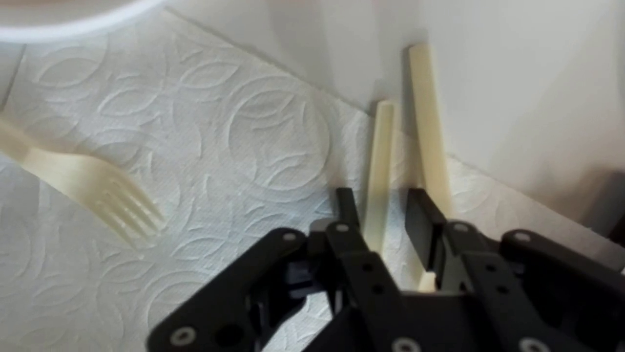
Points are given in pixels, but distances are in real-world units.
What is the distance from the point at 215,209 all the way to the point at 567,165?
175 mm

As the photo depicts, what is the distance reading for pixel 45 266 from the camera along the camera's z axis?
0.17m

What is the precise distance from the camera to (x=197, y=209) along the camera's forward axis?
17.3 centimetres

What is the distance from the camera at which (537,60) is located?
165 millimetres

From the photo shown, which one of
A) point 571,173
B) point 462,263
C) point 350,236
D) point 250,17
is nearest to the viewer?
point 462,263

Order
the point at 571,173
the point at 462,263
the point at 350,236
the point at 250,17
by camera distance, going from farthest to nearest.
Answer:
1. the point at 571,173
2. the point at 250,17
3. the point at 350,236
4. the point at 462,263

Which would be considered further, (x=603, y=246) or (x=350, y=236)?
(x=603, y=246)

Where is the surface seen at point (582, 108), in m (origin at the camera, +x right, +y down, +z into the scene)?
(0.128, -0.033, 0.171)

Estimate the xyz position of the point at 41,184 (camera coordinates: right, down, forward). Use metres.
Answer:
(-0.125, 0.003, 0.164)

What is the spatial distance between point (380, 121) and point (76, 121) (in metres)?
0.14

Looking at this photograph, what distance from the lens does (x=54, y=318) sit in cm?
18.1

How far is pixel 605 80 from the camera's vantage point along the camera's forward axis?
16.9cm

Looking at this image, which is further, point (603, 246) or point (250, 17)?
point (603, 246)

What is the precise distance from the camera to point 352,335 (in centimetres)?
8.2

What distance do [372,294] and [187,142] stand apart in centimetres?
11.5

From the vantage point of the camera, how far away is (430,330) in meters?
0.08

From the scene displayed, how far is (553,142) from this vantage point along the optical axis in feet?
0.57

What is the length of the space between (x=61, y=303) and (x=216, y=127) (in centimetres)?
11.9

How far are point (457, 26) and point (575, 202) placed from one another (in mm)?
109

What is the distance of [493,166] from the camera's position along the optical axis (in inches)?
6.93

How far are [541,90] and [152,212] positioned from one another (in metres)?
0.19

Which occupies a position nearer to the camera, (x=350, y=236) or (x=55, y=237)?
(x=350, y=236)

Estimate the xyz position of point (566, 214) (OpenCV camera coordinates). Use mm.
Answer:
(129, 19, 184)
